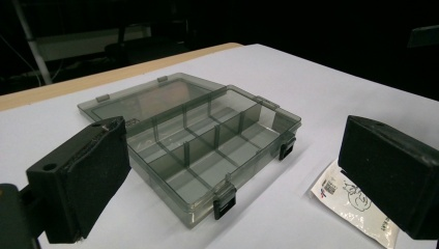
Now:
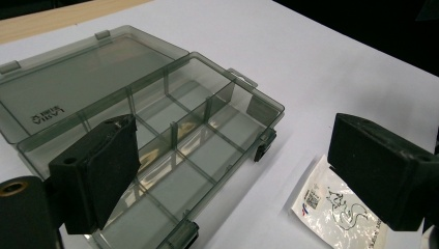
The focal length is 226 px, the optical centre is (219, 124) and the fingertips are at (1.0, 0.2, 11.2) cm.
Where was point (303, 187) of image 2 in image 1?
[321, 176]
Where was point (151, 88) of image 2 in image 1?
[198, 112]
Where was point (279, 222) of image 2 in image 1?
[302, 203]
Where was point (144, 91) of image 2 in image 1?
[193, 112]
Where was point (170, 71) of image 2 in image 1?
[212, 97]
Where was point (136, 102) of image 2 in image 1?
[187, 118]
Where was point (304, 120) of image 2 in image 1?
[322, 135]
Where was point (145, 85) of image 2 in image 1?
[194, 106]
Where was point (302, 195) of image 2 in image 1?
[320, 182]
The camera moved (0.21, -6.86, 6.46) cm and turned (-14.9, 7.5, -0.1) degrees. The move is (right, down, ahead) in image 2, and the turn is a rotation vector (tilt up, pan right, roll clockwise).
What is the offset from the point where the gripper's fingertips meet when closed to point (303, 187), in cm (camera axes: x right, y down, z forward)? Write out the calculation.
In image 1: (321, 176)
Lens distortion: small
Without the rotation = (321, 176) rotated by (14.9, -7.5, 0.1) degrees = (285, 115)
Parallax in y = 115 − 187 = -72 px
Pixels from centre = 115 − 124 = -9 px
Depth = (focal length × move down − pixels from centre × move ahead) / parallax = (226 × (-6.86) − (-9) × 6.46) / (-72) = (-1550.36 − (-58.14)) / (-72) = -1492.22 / (-72) = 20.7 cm
Right of the camera = (x − centre x) × depth / focal length = (303 − 219) × 20.7 / 226 = 7.7 cm
Down from the camera = (y − centre y) × depth / focal length = (187 − 124) × 20.7 / 226 = 5.8 cm
Offset = (right, down, depth) − fingertips = (7.7, 5.8, 20.7) − (1.0, 0.2, 11.2) = (6.7, 5.6, 9.5) cm
Between the fingers? no
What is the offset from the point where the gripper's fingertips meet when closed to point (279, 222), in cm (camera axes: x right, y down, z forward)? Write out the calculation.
In image 1: (302, 203)
Lens distortion: small
Without the rotation = (302, 203) rotated by (14.9, -7.5, 0.1) degrees = (266, 140)
Parallax in y = 140 − 222 = -82 px
Pixels from centre = 140 − 124 = 16 px
Depth = (focal length × move down − pixels from centre × move ahead) / parallax = (226 × (-6.86) − 16 × 6.46) / (-82) = (-1550.36 − 103.36) / (-82) = -1653.72 / (-82) = 20.2 cm
Right of the camera = (x − centre x) × depth / focal length = (279 − 219) × 20.2 / 226 = 5.4 cm
Down from the camera = (y − centre y) × depth / focal length = (222 − 124) × 20.2 / 226 = 8.8 cm
Offset = (right, down, depth) − fingertips = (5.4, 8.8, 20.2) − (1.0, 0.2, 11.2) = (4.4, 8.6, 9.0) cm
Between the fingers? no
